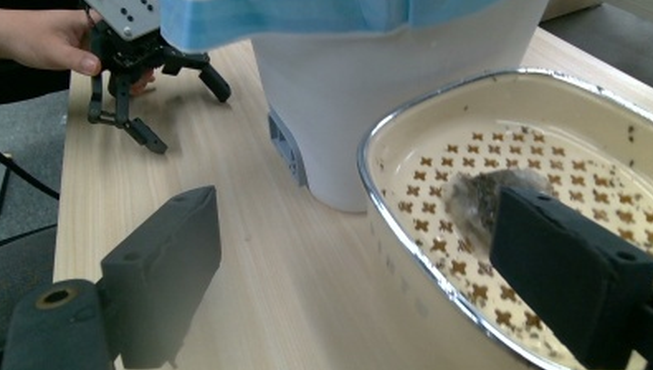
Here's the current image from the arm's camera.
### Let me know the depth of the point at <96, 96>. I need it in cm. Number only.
32.0

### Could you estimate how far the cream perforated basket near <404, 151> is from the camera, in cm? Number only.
19.4

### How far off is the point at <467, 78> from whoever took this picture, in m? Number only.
0.199

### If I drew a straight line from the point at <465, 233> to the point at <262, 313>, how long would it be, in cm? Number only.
15.6

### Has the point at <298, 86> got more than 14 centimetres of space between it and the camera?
yes

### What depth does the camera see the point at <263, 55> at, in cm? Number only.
21.9

